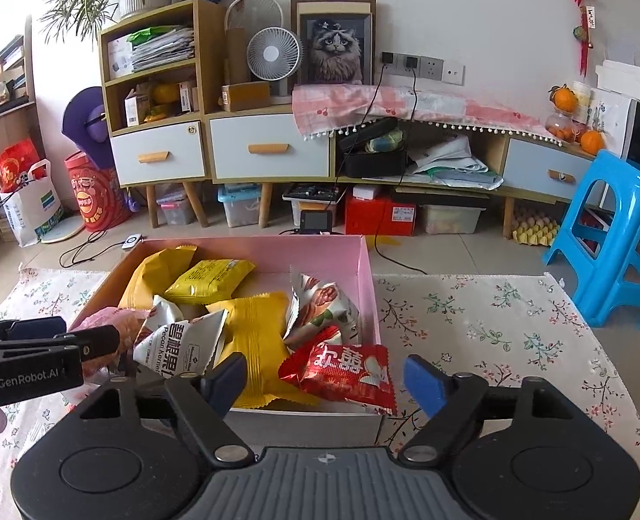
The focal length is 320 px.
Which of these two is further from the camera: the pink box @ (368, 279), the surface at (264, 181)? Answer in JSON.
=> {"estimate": "surface at (264, 181)"}
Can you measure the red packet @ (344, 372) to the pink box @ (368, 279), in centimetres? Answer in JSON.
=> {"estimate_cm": 10.3}
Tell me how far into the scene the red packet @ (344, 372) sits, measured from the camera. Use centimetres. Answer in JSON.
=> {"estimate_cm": 16.6}
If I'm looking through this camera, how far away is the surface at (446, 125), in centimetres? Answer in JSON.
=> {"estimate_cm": 84.0}
